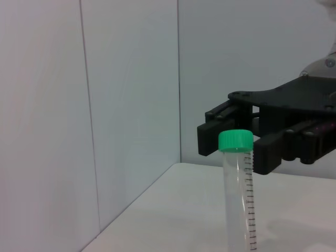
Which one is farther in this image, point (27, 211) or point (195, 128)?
point (195, 128)

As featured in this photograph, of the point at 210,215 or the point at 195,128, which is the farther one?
the point at 195,128

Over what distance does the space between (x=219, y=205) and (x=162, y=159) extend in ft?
0.611

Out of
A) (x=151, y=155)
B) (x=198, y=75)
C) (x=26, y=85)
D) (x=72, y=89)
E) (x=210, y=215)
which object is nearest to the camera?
(x=26, y=85)

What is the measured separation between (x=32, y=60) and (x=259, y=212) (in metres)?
0.462

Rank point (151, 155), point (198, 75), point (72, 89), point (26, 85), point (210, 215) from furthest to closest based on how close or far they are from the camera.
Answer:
1. point (198, 75)
2. point (151, 155)
3. point (210, 215)
4. point (72, 89)
5. point (26, 85)

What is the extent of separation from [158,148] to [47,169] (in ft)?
1.128

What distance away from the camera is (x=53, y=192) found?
0.425 metres

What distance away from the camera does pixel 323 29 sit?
0.673 metres

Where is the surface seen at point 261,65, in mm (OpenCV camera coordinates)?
(221, -141, 735)

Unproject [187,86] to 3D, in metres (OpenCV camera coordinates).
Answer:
(0.057, -0.104, 0.810)

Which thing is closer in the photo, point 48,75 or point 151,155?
point 48,75

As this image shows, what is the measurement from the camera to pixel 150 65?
651 mm

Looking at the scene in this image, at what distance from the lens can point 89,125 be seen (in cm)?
48.4

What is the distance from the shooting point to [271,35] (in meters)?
0.711

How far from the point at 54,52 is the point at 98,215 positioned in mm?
270

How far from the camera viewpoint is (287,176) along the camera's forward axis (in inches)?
29.87

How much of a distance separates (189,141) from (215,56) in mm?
229

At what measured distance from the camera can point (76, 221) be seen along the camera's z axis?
0.476m

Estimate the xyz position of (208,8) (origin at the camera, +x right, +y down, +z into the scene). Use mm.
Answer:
(103, -274, 743)

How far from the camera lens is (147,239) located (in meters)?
0.515

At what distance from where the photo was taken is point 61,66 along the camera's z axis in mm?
418

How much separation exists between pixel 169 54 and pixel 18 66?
1.411 ft
